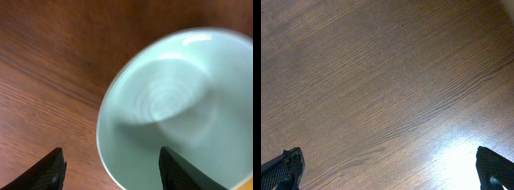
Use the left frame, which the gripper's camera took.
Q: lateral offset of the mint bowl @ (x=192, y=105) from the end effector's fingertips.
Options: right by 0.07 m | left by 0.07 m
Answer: right by 0.07 m
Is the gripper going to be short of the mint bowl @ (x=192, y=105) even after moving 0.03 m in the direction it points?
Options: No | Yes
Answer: Yes
